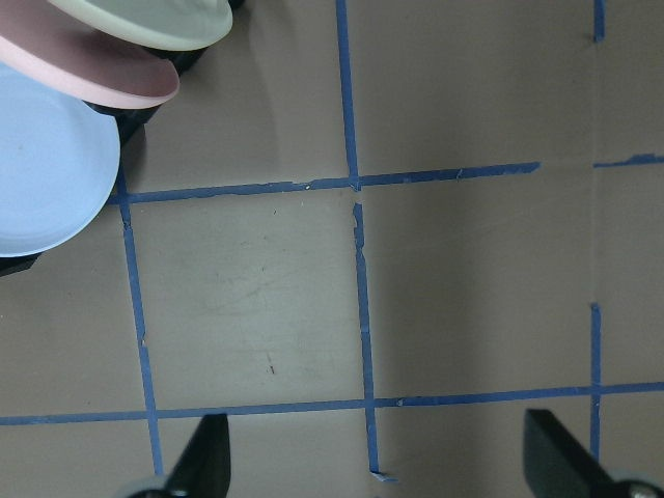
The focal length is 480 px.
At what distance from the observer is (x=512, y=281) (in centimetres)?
49.8

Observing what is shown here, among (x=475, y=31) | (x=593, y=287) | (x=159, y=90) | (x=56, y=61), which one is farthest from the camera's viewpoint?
(x=593, y=287)

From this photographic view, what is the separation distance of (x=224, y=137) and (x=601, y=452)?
52.5 centimetres

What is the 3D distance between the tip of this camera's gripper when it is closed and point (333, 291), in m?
0.347

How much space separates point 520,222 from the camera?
0.489m

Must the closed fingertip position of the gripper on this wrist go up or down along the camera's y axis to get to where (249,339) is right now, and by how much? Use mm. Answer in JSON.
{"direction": "down", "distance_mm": 38}

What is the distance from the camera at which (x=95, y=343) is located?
52.4 cm

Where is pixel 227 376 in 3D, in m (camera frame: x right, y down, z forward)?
(-0.117, 0.136, 0.525)

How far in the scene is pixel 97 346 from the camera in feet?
1.720

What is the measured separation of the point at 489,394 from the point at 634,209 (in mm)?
241

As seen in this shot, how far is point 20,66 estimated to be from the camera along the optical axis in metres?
0.302

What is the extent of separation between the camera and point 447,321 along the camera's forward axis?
1.665ft

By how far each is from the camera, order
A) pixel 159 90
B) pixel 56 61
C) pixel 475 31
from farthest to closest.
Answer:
pixel 475 31 > pixel 159 90 > pixel 56 61

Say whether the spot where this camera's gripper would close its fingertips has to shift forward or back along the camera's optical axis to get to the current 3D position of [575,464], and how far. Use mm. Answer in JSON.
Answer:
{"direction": "back", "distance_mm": 46}

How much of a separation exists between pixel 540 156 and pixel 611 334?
0.665 feet

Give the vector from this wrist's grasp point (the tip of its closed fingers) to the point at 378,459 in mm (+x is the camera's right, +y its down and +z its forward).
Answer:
(36, 173, 373)

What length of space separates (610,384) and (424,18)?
1.390ft

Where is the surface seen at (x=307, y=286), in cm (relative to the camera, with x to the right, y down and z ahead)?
(-2.9, 3.8, 50.7)

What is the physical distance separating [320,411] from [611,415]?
1.031 feet

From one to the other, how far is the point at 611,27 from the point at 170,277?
1.653ft

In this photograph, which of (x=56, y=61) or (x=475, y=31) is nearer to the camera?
(x=56, y=61)

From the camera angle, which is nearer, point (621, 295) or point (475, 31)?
point (475, 31)

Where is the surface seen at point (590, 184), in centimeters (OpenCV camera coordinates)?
(25.6, -6.7, 48.0)

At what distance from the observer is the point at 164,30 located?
34.8 centimetres

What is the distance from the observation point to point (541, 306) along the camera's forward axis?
0.501m

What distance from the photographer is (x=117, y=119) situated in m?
0.458
